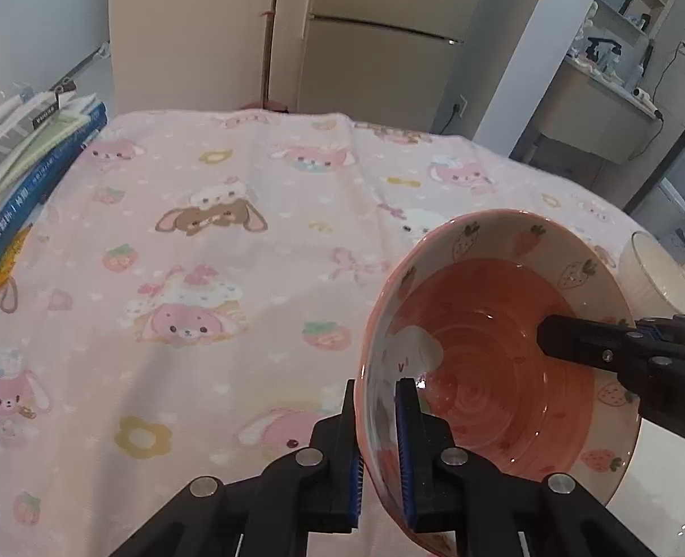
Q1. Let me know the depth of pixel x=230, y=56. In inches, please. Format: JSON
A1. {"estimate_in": 49.4}

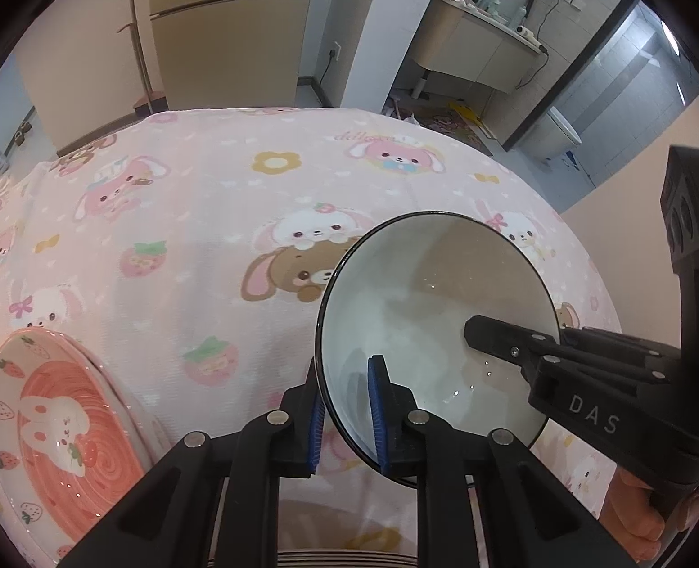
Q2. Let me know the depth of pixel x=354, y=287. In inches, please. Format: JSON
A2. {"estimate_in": 4.5}

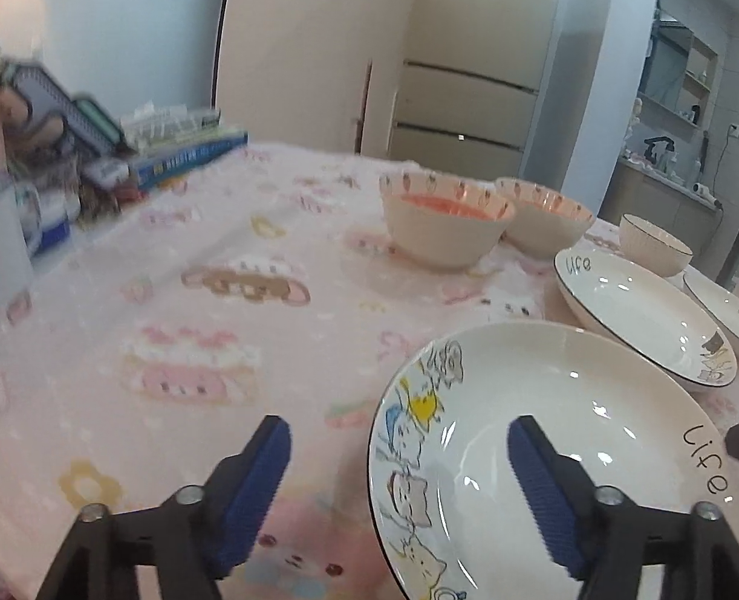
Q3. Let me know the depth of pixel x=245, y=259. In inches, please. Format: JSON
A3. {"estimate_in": 11.2}

